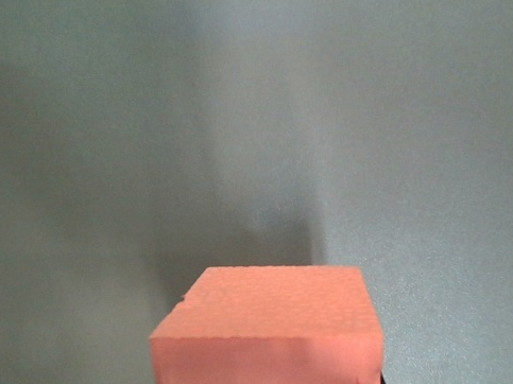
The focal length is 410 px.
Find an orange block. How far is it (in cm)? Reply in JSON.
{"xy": [269, 352], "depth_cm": 10.7}
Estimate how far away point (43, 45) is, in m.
0.198
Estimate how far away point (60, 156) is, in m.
0.201
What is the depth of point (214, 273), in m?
0.162
